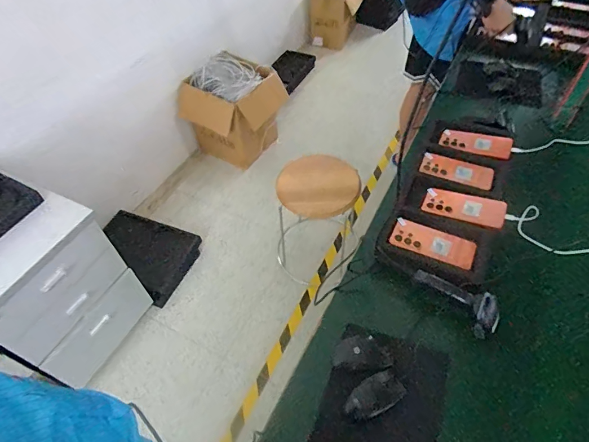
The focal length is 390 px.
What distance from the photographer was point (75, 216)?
3.569 ft

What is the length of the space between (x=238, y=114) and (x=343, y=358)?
50.77 inches

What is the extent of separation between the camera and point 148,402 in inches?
51.28

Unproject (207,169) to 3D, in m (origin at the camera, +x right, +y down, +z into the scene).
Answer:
(-0.417, -0.248, 1.914)

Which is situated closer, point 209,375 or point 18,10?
point 18,10

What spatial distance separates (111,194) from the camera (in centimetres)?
170.6

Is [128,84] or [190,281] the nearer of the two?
[190,281]

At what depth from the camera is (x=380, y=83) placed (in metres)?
2.030

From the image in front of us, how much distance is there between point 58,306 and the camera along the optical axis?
3.731 ft

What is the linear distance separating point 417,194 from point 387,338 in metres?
0.340

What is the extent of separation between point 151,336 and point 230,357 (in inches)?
12.00

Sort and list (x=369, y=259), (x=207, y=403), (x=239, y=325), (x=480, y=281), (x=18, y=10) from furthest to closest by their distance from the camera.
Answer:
(x=239, y=325) > (x=207, y=403) > (x=18, y=10) > (x=369, y=259) > (x=480, y=281)

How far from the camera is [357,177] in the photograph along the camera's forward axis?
1327 mm

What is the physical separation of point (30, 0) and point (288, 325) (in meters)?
1.262

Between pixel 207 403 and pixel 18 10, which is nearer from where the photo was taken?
pixel 18 10

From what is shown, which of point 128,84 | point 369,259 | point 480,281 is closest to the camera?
point 480,281

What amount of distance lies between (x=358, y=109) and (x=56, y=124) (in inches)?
52.54

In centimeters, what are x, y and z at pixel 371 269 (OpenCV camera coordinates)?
(15.6, 9.6, 78.2)

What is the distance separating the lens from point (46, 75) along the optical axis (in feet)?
4.342

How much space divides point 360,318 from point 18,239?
91.7 centimetres

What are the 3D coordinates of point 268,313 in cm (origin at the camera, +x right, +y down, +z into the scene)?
(-9.6, 34.9, 149.2)

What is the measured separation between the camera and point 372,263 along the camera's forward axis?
2.587 feet

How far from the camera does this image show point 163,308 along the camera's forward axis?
152.6cm
